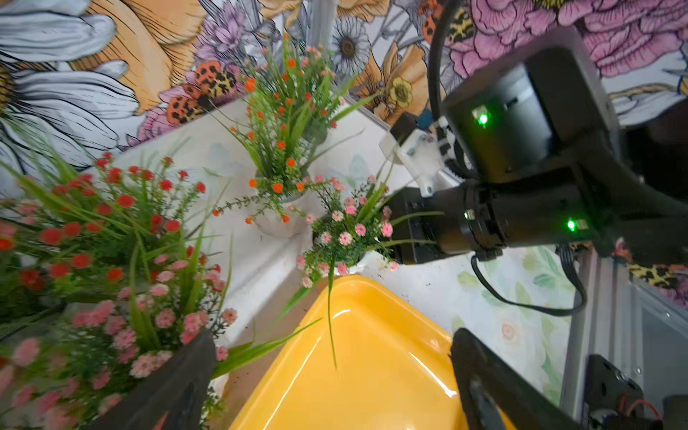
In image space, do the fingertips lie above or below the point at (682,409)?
above

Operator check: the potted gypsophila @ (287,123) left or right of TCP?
left

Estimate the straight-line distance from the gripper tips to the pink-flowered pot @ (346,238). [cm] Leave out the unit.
13

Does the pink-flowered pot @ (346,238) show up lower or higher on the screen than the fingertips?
higher

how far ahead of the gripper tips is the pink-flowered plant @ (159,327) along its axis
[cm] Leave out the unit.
5

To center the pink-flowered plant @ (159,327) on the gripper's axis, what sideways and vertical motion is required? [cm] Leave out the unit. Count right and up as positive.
[-12, -5]

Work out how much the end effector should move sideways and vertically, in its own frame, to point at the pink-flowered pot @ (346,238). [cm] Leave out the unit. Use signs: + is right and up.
[1, -3]

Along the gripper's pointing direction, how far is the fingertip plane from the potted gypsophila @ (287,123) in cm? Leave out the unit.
23

